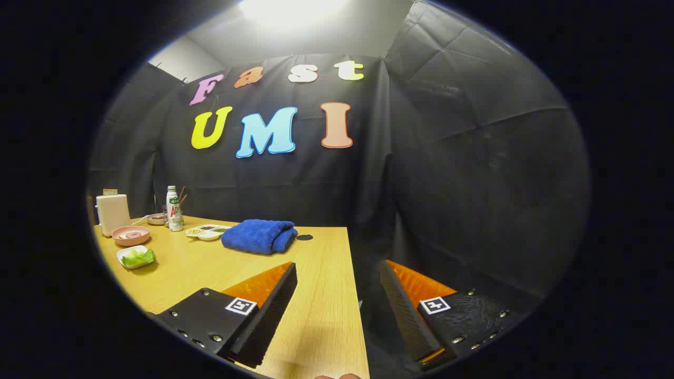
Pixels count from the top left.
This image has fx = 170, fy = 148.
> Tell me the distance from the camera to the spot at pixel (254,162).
72.7 cm.
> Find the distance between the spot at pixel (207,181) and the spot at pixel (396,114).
102.6 cm.
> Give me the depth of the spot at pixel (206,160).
70.2 cm.
